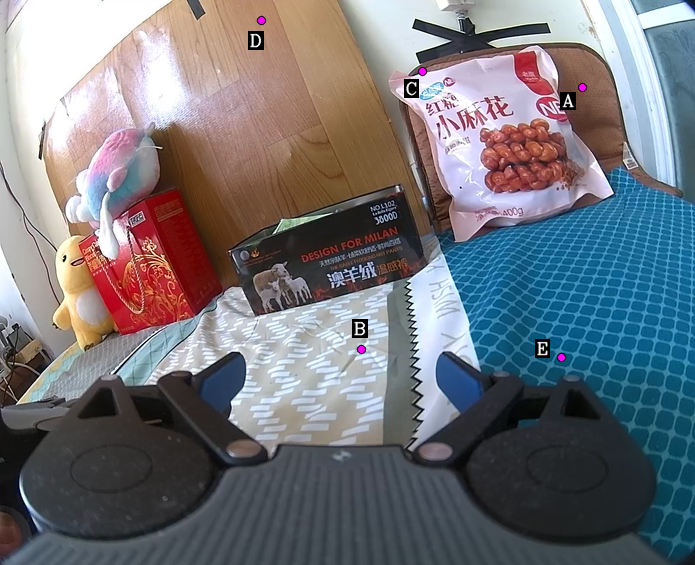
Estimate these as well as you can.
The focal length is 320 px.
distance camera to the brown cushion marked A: 0.313 meters.
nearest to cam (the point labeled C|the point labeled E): The point labeled E.
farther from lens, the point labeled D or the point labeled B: The point labeled D.
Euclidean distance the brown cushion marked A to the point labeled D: 0.489 meters.
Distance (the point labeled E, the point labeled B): 0.137 meters.
